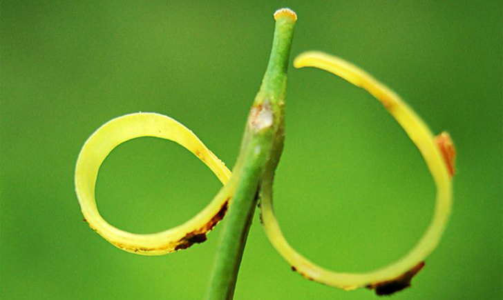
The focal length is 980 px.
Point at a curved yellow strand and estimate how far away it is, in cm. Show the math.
Pixel: (428, 155)
Edges: (361, 285), (380, 83)
Size in pixels = √((380 - 361)² + (285 - 83)²) = 203 px
True size ≈ 1.4 cm
Depth = focal length × true size / size in pixels = 980 × 1.4 / 203 = 6.8 cm
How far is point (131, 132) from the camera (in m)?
0.076
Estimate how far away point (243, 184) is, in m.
0.065
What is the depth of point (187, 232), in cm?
6.9
